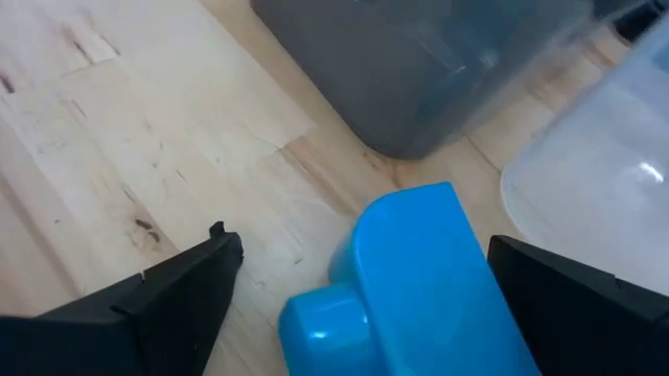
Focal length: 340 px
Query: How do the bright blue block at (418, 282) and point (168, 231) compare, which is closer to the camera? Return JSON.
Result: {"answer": "bright blue block at (418, 282)"}
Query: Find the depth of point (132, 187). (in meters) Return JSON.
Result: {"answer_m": 0.103}
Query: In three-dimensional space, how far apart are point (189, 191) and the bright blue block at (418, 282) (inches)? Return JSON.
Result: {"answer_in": 2.9}
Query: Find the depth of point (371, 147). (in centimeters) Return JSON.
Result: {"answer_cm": 13.1}
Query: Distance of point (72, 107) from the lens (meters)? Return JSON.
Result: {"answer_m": 0.108}
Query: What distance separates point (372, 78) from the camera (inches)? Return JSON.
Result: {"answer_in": 4.6}
